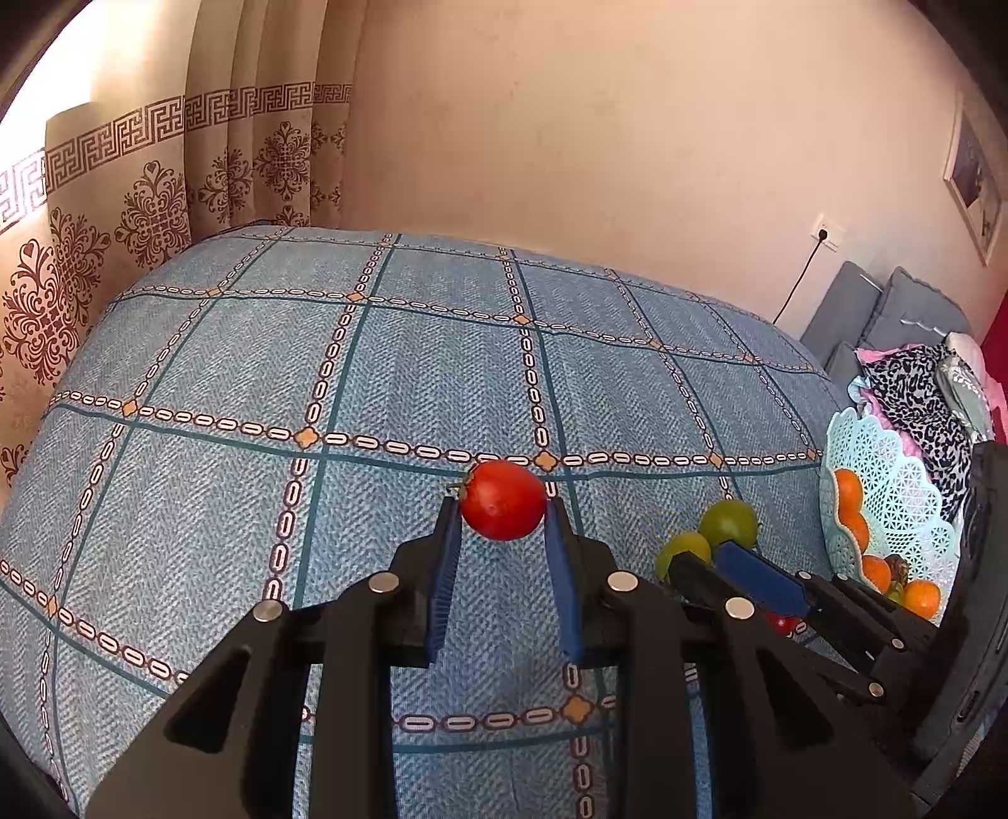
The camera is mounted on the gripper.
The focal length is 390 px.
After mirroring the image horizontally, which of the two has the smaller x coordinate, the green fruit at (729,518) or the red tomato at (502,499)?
The green fruit
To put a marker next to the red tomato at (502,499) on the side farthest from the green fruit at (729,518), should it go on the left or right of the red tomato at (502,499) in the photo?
Left
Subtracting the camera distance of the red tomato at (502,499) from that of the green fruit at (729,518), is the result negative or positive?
Positive
